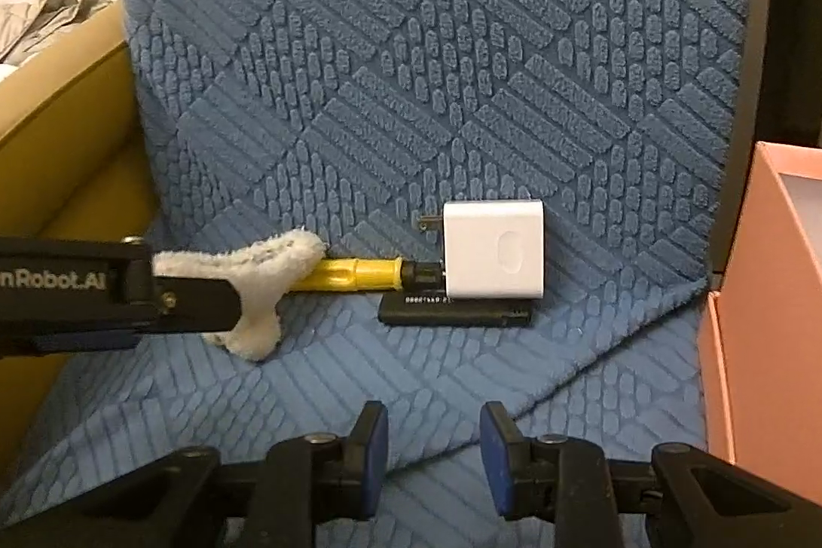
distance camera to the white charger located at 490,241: 11 inches
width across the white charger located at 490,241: 2 inches
